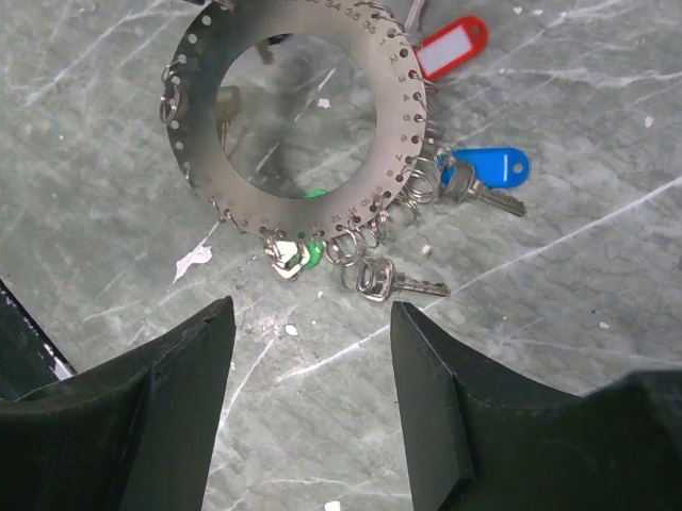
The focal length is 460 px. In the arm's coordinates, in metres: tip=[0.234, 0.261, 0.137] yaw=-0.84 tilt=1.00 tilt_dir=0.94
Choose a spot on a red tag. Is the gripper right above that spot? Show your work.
Red tag: pixel (456, 43)
Going straight down, the gripper lands at: (388, 306)
Error right in the picture ≈ 0.042 m
Error up in the picture ≈ 0.147 m
Picture right, in the arm's axes = (cos(yaw), sin(yaw)) = (cos(-0.84), sin(-0.84)) = (0.667, -0.745)
Picture up, in the arm's axes = (-sin(yaw), cos(yaw)) = (0.745, 0.667)
Move = error right × picture right + error up × picture up = 0.042 × (0.667, -0.745) + 0.147 × (0.745, 0.667) = (0.138, 0.067) m
New position = tip + move = (0.234, 0.261) + (0.138, 0.067) = (0.372, 0.328) m
Length of the move = √(0.138² + 0.067²) = 0.153 m
Lined up (within 0.02 m)? 0.153 ≥ 0.02, so no
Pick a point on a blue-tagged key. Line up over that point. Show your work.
Blue-tagged key: pixel (500, 164)
Going straight down, the gripper lands at: (388, 306)
Error right in the picture ≈ 0.063 m
Error up in the picture ≈ 0.076 m
Picture right, in the arm's axes = (cos(yaw), sin(yaw)) = (cos(-0.84), sin(-0.84)) = (0.667, -0.745)
Picture up, in the arm's axes = (-sin(yaw), cos(yaw)) = (0.745, 0.667)
Move = error right × picture right + error up × picture up = 0.063 × (0.667, -0.745) + 0.076 × (0.745, 0.667) = (0.099, 0.004) m
New position = tip + move = (0.234, 0.261) + (0.099, 0.004) = (0.333, 0.265) m
Length of the move = √(0.099² + 0.004²) = 0.099 m
Lined up before the move (within 0.02 m)? 0.099 ≥ 0.02, so no
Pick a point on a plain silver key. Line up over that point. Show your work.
Plain silver key: pixel (465, 188)
Going straight down, the gripper lands at: (388, 306)
Error right in the picture ≈ 0.044 m
Error up in the picture ≈ 0.064 m
Picture right, in the arm's axes = (cos(yaw), sin(yaw)) = (cos(-0.84), sin(-0.84)) = (0.667, -0.745)
Picture up, in the arm's axes = (-sin(yaw), cos(yaw)) = (0.745, 0.667)
Move = error right × picture right + error up × picture up = 0.044 × (0.667, -0.745) + 0.064 × (0.745, 0.667) = (0.077, 0.010) m
New position = tip + move = (0.234, 0.261) + (0.077, 0.010) = (0.311, 0.271) m
Length of the move = √(0.077² + 0.010²) = 0.078 m
Lined up before the move (within 0.02 m)? 0.078 ≥ 0.02, so no
